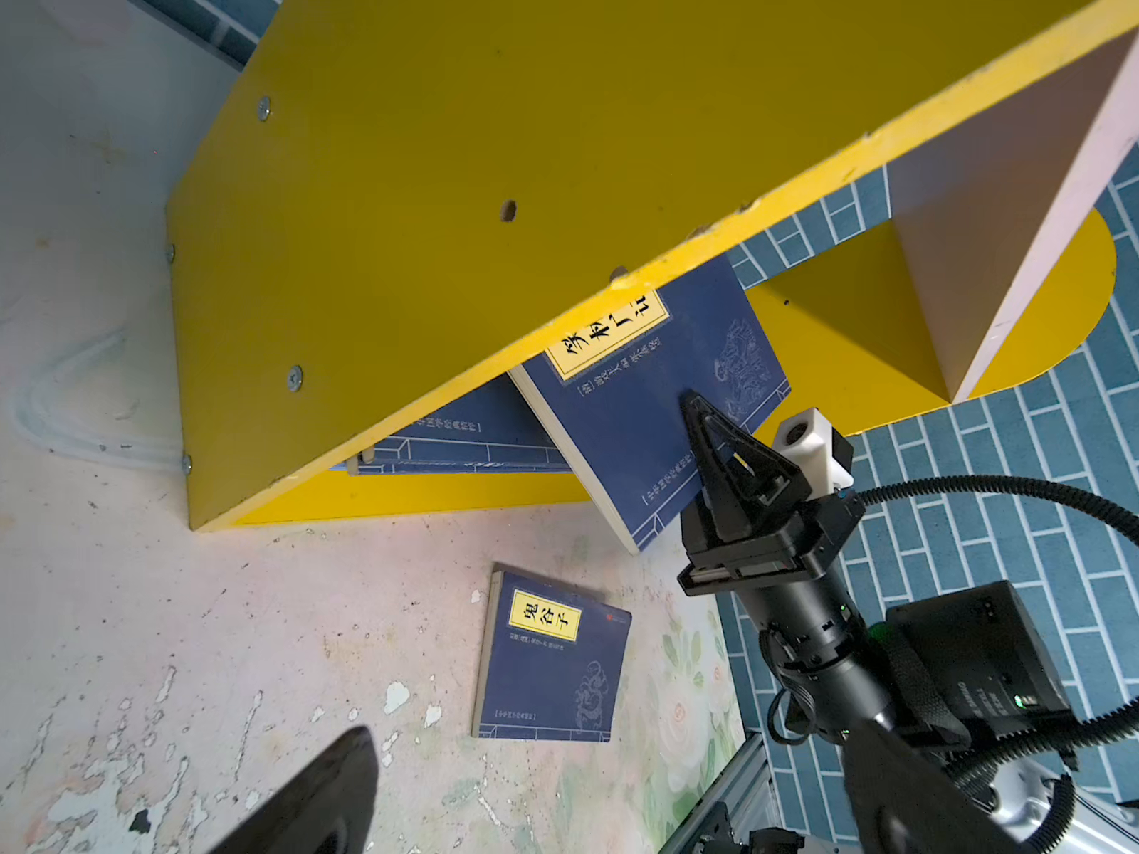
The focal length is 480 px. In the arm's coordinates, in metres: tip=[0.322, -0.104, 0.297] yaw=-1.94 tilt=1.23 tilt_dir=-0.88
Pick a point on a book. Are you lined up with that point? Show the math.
Book: pixel (553, 647)
Spot straight below the gripper: (137, 753)
Offset right in the picture ≈ 0.289 m
Offset up in the picture ≈ 0.083 m
Picture right, in the arm's axes = (cos(yaw), sin(yaw)) = (cos(-1.94), sin(-1.94)) = (-0.361, -0.933)
Picture up, in the arm's axes = (-sin(yaw), cos(yaw)) = (0.933, -0.361)
Move = offset right × picture right + offset up × picture up = 0.289 × (-0.361, -0.933) + 0.083 × (0.933, -0.361) = (-0.027, -0.300) m
Target = tip + move = (0.322, -0.104) + (-0.027, -0.300) = (0.295, -0.404) m
Distance to move = √((-0.027)² + (-0.300)²) = 0.301 m
Lined up (within 0.02 m)? 0.301 ≥ 0.02, so no
